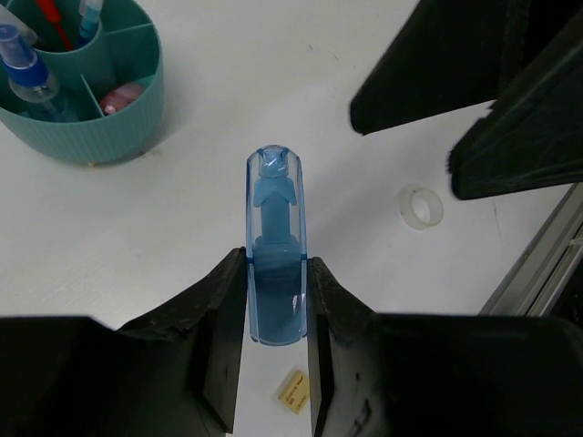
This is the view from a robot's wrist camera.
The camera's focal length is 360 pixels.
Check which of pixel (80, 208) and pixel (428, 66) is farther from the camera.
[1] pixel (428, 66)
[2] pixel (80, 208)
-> [2]
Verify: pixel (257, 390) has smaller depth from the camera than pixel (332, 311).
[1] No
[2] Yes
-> [1]
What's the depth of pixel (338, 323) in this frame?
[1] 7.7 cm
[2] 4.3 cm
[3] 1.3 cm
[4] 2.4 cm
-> [1]
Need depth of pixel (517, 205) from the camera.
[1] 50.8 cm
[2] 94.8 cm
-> [1]
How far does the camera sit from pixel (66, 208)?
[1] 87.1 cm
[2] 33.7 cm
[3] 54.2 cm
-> [2]
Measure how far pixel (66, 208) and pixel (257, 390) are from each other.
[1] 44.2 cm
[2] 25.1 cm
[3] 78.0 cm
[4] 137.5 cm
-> [2]
